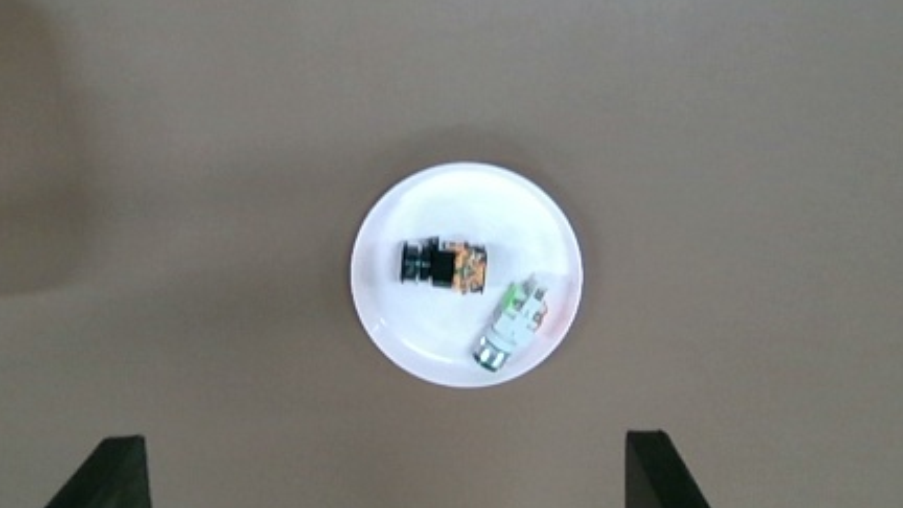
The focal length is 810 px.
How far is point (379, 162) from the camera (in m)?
0.651
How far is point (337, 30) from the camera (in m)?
0.636
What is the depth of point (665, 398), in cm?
67.0
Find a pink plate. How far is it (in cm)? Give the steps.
Location: (419, 337)
Edge pixels: (350, 274), (582, 274)
Apparent size = 582 - 350 = 232 px
Actual size ≈ 18.5 cm
Depth = focal length * actual size / apparent size = 810 * 18.5 / 232 = 64.6 cm
